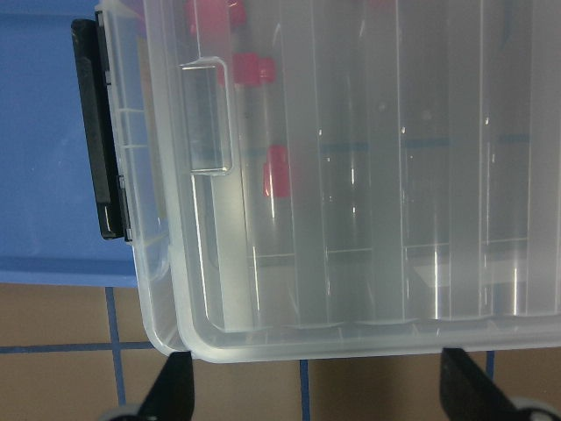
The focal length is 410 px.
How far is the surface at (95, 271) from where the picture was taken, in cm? It's roughly 48.7 cm from the lens.
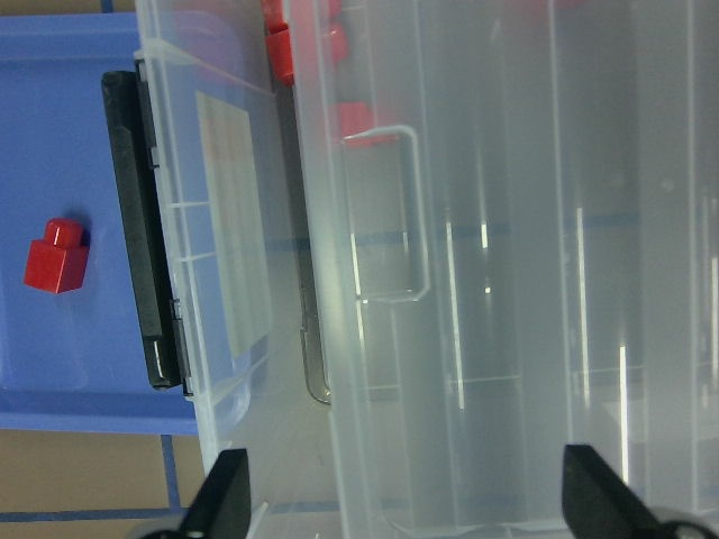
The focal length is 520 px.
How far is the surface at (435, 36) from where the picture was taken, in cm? It's roughly 40.3 cm from the lens.
